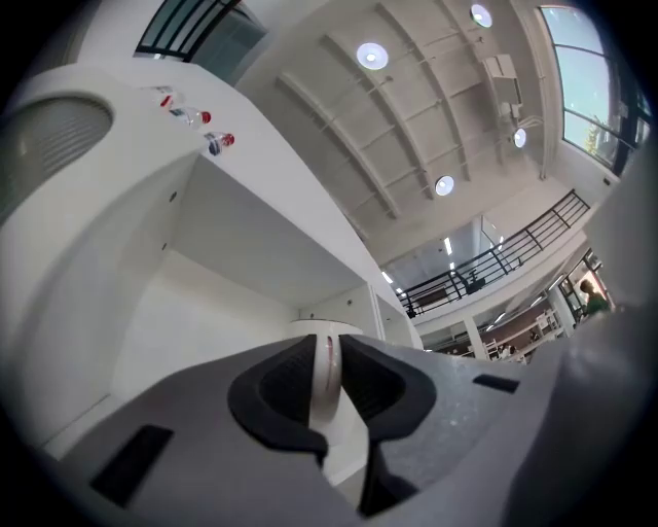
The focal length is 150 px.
So which is further, point column 397, row 144 or point column 436, row 203?
point column 436, row 203
How far is point column 263, row 281 located from point column 332, row 139, in meters? Round it. Digits only.
4.9
What's the range from the camera to point column 332, row 139, in meters? Round it. Digits only.
3.7
So how far is point column 389, row 273 from point column 211, row 371, in meters? Round it. Digits only.
6.5
Where along the depth axis is point column 389, row 273, counting from the camera, in meters? Round it. Digits only.
6.0
Distance of point column 263, row 281 from the lens, in meters? Round it. Digits only.
0.4
